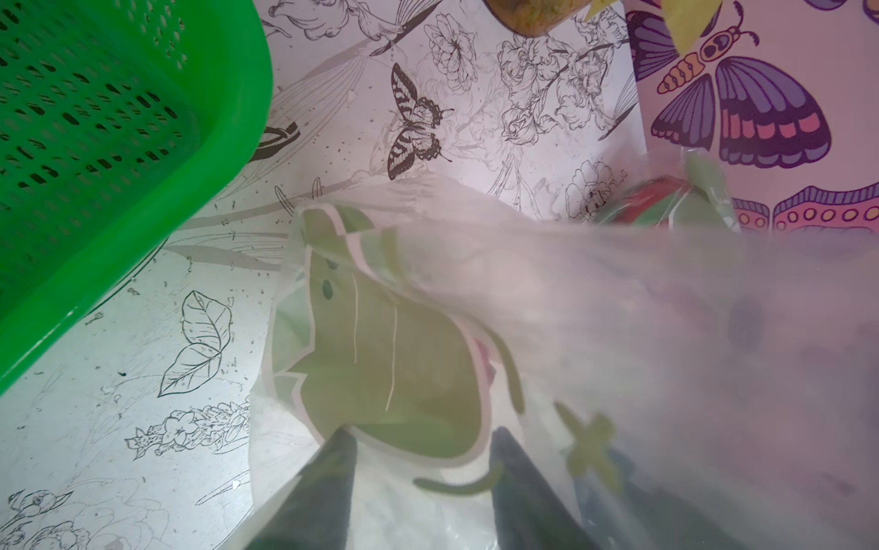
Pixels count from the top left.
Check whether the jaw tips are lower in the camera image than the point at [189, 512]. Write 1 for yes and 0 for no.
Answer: 0
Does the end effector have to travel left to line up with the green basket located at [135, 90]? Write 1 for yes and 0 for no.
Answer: 1
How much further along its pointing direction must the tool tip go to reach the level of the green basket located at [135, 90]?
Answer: approximately 149 millimeters
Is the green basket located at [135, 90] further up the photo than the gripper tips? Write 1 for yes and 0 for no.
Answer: 1
